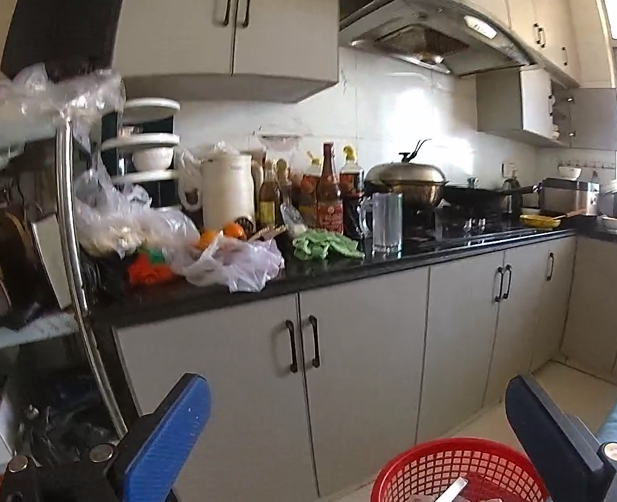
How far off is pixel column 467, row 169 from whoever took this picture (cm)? about 171.0 cm
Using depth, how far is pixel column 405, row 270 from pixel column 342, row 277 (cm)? about 19.4 cm
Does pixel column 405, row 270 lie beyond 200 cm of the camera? no
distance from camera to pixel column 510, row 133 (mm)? about 1619 mm
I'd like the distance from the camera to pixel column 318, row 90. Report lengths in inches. about 41.5 in
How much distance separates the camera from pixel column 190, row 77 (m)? about 0.806 m
